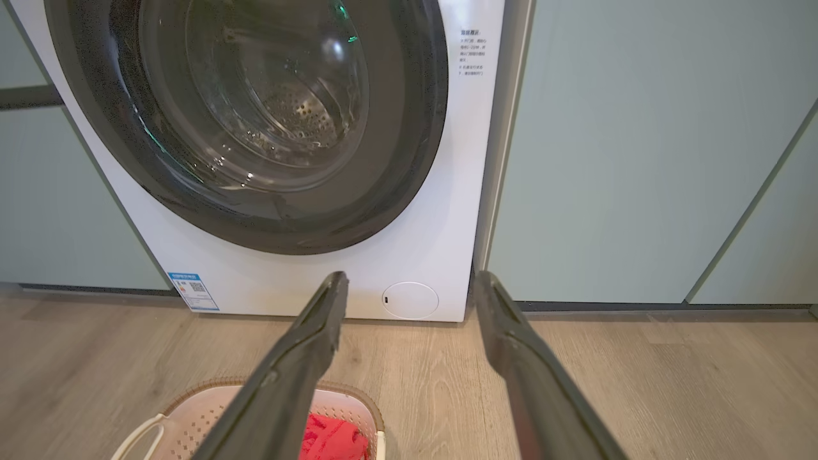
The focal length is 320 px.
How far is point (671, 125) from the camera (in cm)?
43.2
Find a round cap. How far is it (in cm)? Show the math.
Position in the image: (410, 301)
Endpoints: (383, 300), (438, 300)
Span in pixels = 438 - 383 = 55 px
Physical span ~ 10.9 cm
Depth = focal length * physical span / span in pixels = 320 * 10.9 / 55 = 63.4 cm
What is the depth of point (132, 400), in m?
0.56
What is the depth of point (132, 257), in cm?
62.0
